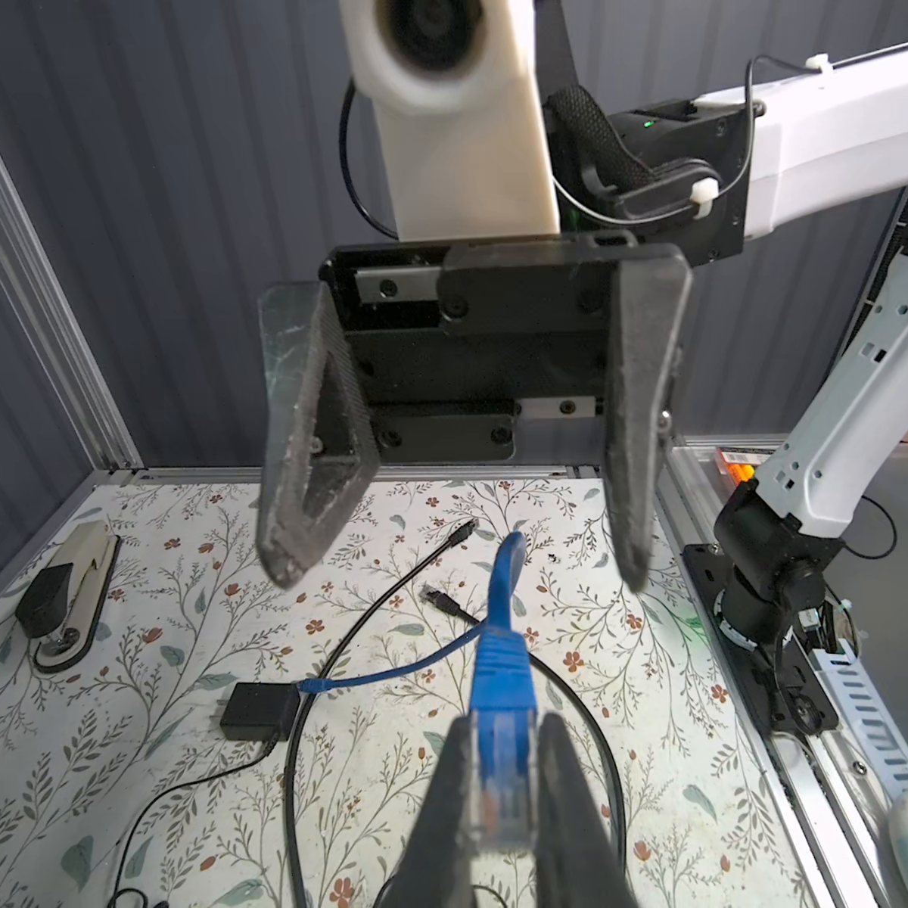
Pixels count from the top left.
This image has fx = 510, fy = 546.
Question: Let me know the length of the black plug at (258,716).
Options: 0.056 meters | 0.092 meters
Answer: 0.056 meters

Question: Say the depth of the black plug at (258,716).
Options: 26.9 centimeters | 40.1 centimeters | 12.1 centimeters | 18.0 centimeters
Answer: 40.1 centimeters

